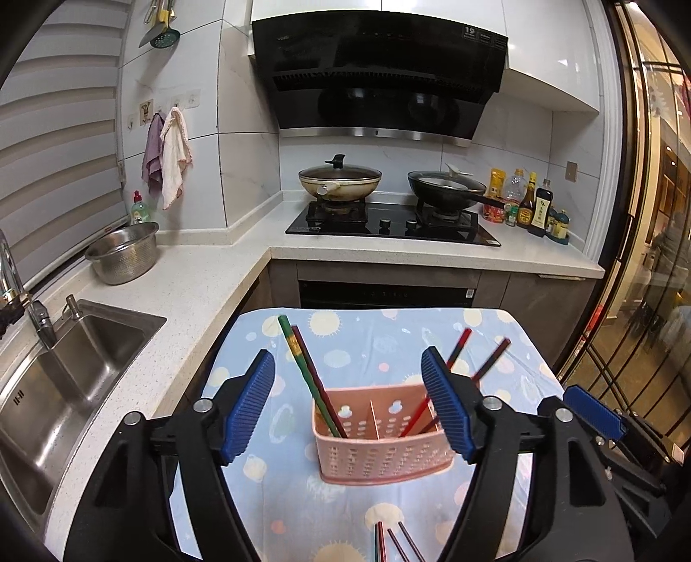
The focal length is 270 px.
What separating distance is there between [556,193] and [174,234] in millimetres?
1738

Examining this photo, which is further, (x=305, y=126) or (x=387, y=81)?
(x=305, y=126)

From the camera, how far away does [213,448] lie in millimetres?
60

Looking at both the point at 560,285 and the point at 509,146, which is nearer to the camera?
the point at 560,285

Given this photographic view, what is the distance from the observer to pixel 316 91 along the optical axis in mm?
878

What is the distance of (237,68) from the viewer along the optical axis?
0.609 meters

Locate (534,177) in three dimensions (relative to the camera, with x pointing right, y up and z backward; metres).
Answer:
(0.869, 0.479, -0.936)

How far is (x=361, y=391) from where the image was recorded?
0.852 feet

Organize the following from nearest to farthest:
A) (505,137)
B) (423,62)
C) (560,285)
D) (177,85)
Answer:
(177,85), (423,62), (560,285), (505,137)

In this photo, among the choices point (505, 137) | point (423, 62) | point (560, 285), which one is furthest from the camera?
point (505, 137)

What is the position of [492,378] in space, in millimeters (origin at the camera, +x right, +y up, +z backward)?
(278, -185, -424)

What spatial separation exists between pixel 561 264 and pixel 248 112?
1.258 metres

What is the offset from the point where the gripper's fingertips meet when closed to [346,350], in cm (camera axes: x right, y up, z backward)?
(0.1, -9.7, -36.1)

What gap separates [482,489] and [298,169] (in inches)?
52.75

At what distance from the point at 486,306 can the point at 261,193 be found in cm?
97.6

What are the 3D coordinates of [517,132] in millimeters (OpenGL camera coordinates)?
(880, 763, -1002)

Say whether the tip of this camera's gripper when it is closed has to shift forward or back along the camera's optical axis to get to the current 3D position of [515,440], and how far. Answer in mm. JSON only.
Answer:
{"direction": "back", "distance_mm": 74}

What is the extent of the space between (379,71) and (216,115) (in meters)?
0.565

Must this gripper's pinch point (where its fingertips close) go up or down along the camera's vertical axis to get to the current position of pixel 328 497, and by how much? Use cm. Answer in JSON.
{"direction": "down", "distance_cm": 24.2}

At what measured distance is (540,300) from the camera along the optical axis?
2.677 ft

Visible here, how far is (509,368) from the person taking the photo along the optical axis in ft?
1.446

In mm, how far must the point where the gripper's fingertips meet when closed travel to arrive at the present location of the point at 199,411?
77

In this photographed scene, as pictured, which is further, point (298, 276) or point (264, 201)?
point (264, 201)

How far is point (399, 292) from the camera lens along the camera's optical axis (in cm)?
83.8

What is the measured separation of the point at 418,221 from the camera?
99.0cm

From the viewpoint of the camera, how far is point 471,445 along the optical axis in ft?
0.204

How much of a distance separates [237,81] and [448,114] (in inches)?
32.87
